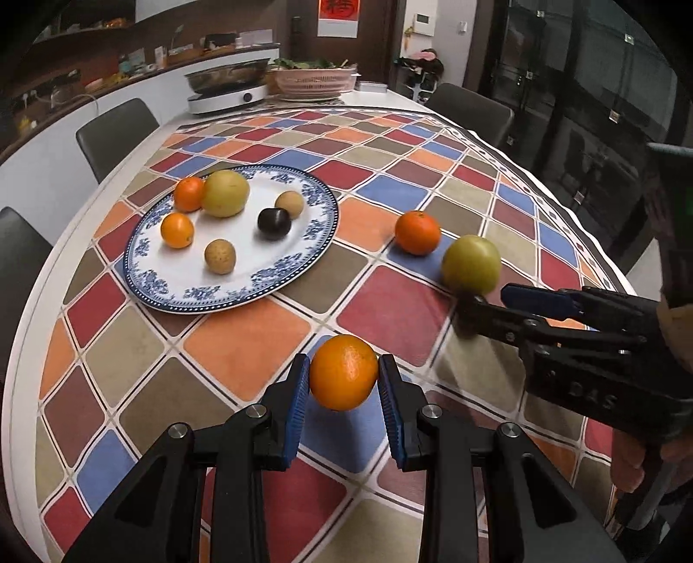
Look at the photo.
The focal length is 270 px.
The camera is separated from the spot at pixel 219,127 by 46.1 cm.
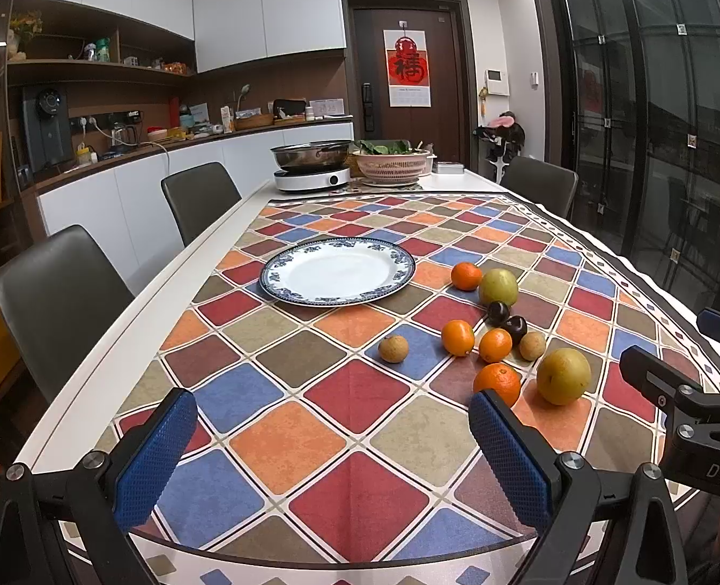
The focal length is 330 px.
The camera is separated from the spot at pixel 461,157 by 244.9 cm.
